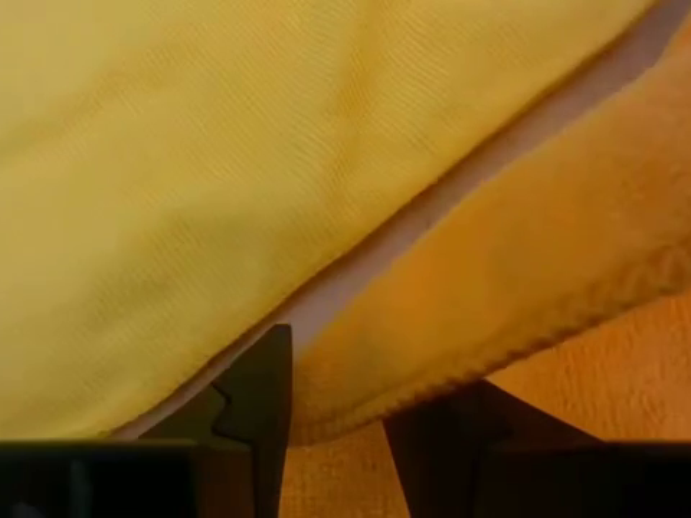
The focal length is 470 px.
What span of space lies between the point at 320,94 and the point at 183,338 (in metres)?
0.08

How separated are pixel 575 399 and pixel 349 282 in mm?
63

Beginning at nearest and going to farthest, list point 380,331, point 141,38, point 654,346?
point 380,331 < point 654,346 < point 141,38

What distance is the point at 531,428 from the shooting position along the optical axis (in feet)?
0.21

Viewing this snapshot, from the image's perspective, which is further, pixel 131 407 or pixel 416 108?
pixel 416 108

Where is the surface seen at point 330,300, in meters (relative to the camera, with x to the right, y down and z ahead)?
(-0.004, 0.011, 0.129)

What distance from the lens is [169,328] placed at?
0.12 meters

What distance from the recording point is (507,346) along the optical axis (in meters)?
0.09

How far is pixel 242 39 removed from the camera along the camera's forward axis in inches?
5.89

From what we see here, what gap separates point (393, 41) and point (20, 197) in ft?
0.40

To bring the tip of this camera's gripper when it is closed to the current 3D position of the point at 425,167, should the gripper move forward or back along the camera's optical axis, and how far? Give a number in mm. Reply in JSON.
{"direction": "forward", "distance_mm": 26}

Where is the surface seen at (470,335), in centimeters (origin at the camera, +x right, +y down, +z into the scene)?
(2.3, 1.5, 9.1)

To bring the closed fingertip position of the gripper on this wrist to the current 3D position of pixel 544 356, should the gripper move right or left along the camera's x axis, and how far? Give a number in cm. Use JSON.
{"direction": "right", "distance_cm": 5.1}

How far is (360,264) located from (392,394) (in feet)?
0.16

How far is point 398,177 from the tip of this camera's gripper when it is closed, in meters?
0.05

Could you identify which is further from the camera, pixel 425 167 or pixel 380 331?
pixel 425 167

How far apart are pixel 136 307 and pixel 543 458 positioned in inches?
4.17

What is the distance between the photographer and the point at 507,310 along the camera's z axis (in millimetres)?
92

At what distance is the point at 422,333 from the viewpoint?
3.76 inches

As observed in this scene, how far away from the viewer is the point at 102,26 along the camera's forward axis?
0.15 metres

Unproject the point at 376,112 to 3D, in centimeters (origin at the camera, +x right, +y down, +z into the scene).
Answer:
(0.9, -4.3, 14.0)

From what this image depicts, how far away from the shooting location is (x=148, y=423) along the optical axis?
11.6 cm

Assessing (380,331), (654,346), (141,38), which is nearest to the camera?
(380,331)

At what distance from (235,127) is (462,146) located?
0.220 feet

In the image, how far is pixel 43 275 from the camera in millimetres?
123

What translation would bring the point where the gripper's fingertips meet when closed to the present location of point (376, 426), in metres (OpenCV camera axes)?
(0.008, 0.023, 0.009)
